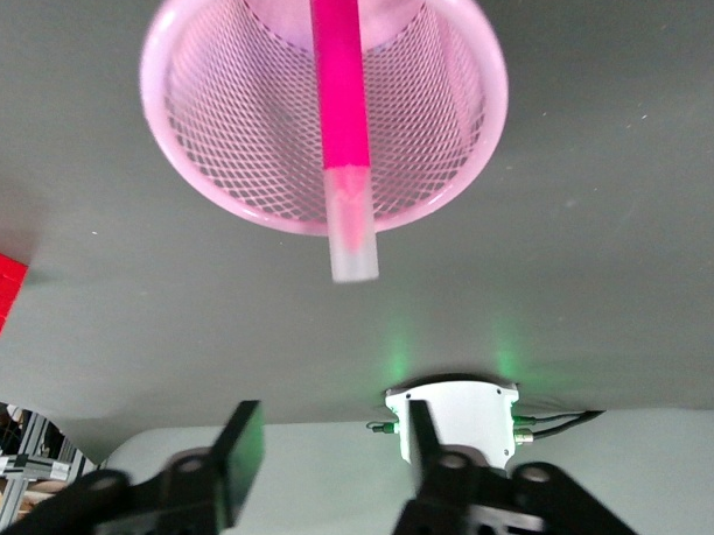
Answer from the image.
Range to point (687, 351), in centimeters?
About 53 cm from the camera.

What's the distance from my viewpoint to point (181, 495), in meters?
I'd say 0.10 m.

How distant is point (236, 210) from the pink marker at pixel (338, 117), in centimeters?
About 4 cm, straight-line.

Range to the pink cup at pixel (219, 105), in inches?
It's roughly 6 in from the lens.

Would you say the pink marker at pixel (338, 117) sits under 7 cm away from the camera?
no

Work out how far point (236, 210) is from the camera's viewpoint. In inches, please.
6 in, roughly.

